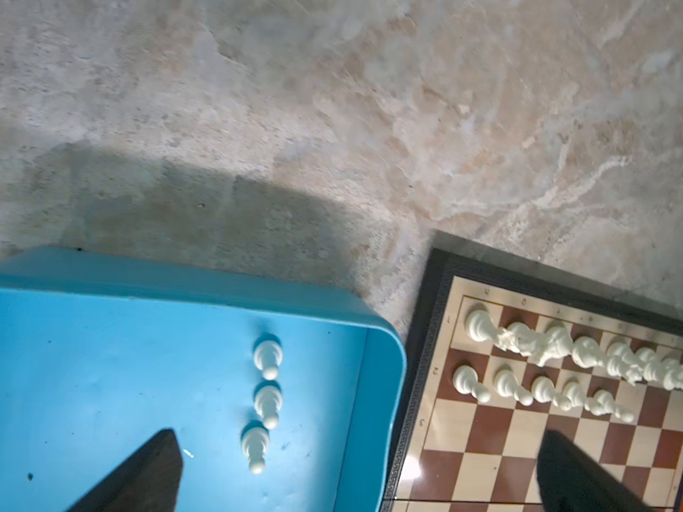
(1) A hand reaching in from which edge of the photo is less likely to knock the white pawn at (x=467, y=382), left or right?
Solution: Left
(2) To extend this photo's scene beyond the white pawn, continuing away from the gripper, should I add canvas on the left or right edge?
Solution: Right
